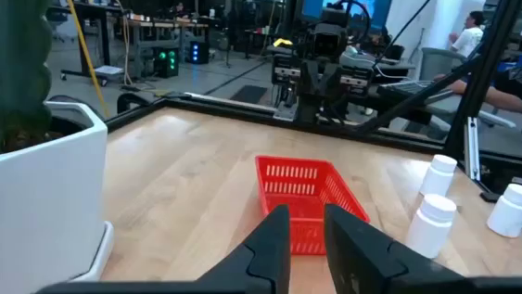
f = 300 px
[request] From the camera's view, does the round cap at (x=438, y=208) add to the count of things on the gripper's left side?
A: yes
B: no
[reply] B
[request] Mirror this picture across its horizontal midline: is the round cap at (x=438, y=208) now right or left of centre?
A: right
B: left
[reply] A
